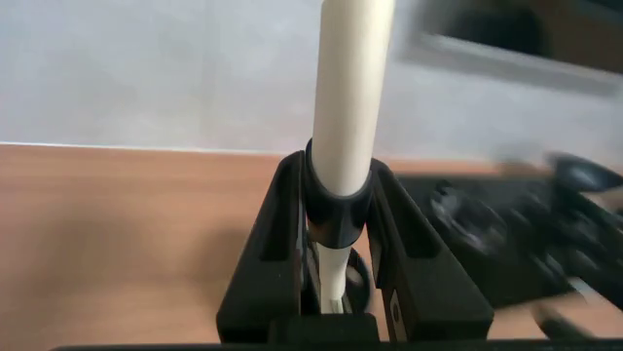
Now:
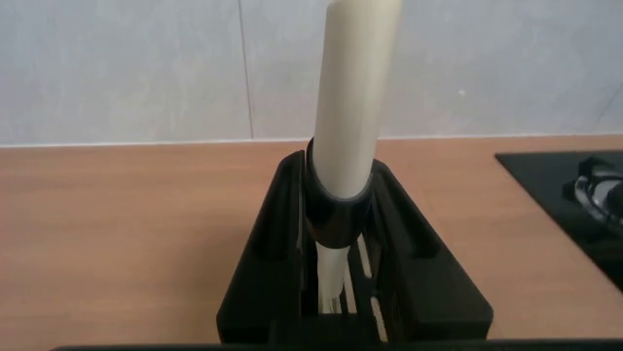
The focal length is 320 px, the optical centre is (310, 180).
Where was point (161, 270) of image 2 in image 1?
[146, 267]
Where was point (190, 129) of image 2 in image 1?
[148, 134]
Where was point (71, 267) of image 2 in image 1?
[64, 265]
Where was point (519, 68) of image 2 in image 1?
[416, 116]
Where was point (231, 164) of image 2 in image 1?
[190, 172]
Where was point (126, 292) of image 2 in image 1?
[120, 286]
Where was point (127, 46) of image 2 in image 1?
[99, 58]
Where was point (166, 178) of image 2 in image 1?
[134, 184]
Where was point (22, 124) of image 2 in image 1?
out of view
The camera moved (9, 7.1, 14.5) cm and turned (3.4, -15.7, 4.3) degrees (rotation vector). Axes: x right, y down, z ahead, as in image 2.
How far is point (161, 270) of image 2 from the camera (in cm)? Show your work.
In image 1: (146, 267)
Lens distortion: small
Without the rotation = (146, 267) rotated by (-3.4, 15.7, -4.3) degrees = (250, 287)
Disparity in x = 250 − 161 = 89 px
Pixels from centre = 250 − 310 = -60 px
Depth = (focal length × move right − pixels from centre × move ahead) ÷ disparity = (320 × 9 − (-60) × 14.5) ÷ 89 = (2880 − (-870)) ÷ 89 = 3750 ÷ 89 = 42.1 cm
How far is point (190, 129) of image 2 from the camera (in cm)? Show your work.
In image 1: (148, 134)
Lens distortion: small
Without the rotation = (148, 134) rotated by (-3.4, 15.7, -4.3) degrees = (245, 165)
Disparity in x = 245 − 190 = 55 px
Pixels from centre = 245 − 310 = -65 px
Depth = (focal length × move right − pixels from centre × move ahead) ÷ disparity = (320 × 9 − (-65) × 14.5) ÷ 55 = (2880 − (-942.5)) ÷ 55 = 3822.5 ÷ 55 = 69.5 cm
